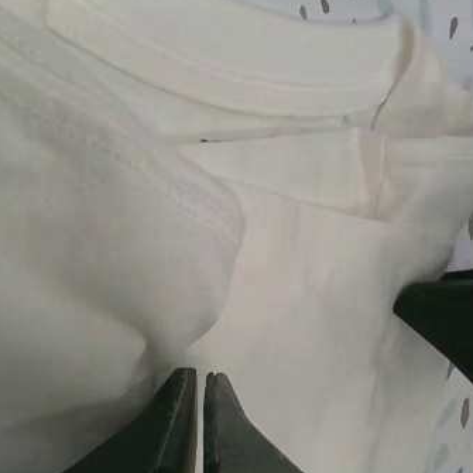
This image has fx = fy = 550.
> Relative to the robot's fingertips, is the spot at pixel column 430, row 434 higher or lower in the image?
lower
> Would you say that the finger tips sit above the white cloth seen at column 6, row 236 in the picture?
no
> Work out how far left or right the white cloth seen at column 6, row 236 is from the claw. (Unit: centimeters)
left 3.9
